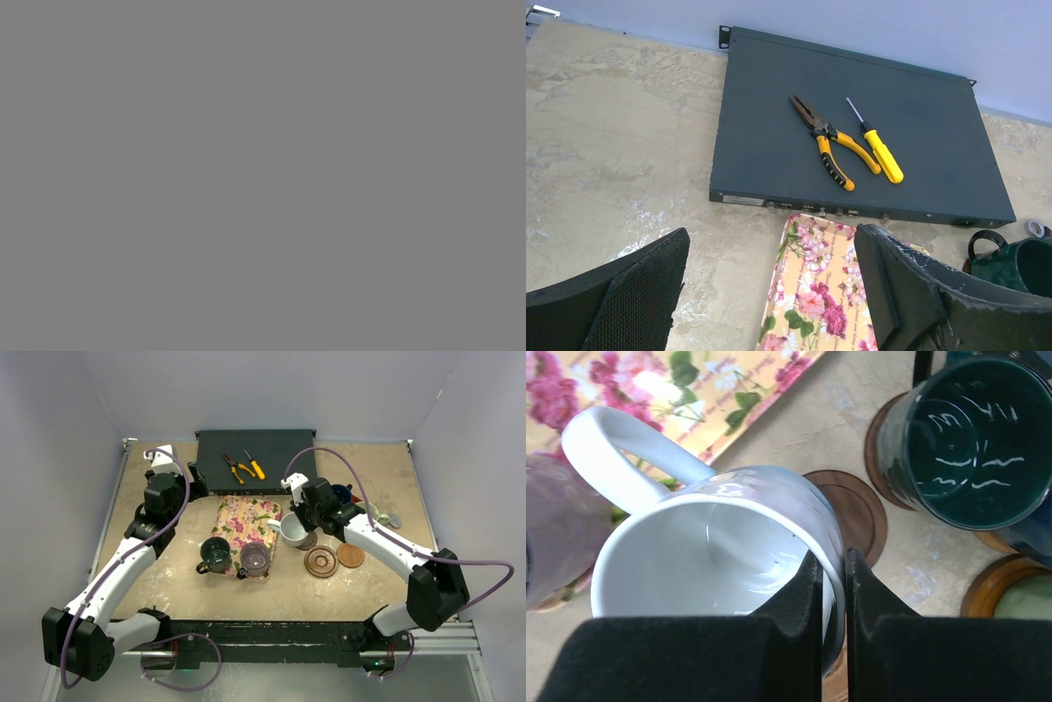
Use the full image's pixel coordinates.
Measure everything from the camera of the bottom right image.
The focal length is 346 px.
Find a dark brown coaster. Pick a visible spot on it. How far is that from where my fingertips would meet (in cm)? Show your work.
Where the fingertips would meet: at (835, 552), depth ≈ 15.0 cm
Dark brown coaster: at (857, 511), depth ≈ 25.7 cm
Forward = object depth − fingertip depth = 25.7 − 15.0 = 10.7 cm
Right of the fingertips ≈ 1.5 cm
Down from the fingertips ≈ -1.9 cm
Distance = √(forward² + right² + down²) = √(10.7² + 1.5² + (-1.9)²) = 11.0 cm
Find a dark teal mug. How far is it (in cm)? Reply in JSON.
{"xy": [972, 440], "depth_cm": 24.8}
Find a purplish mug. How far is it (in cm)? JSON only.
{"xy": [536, 527], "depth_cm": 15.9}
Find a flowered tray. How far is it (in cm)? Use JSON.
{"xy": [654, 370], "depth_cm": 22.4}
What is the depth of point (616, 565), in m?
0.12
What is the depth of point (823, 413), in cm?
24.8
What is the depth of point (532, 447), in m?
0.22
